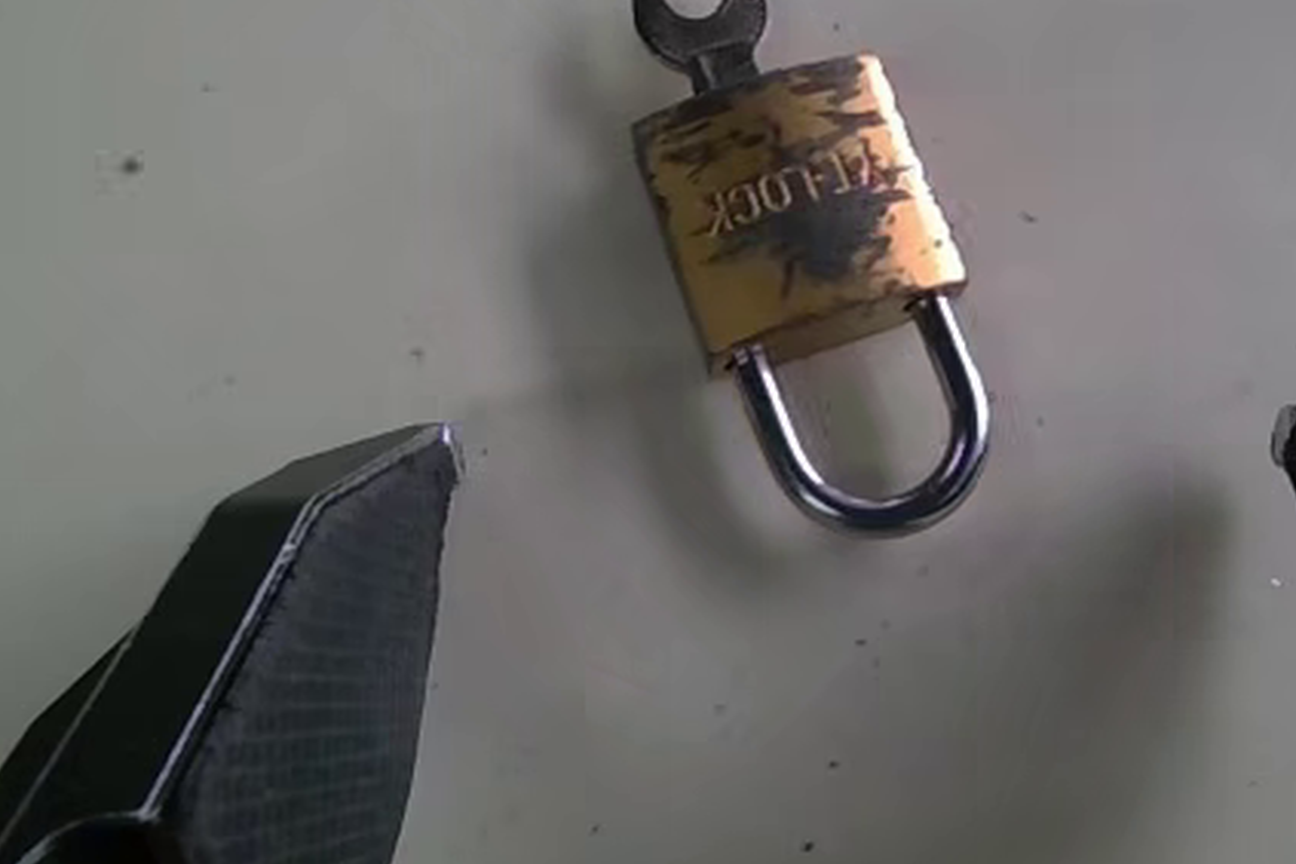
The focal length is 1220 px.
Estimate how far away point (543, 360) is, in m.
0.111
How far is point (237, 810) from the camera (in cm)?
6.1
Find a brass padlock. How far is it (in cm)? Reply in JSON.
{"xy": [804, 228], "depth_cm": 10.1}
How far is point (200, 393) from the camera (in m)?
0.109
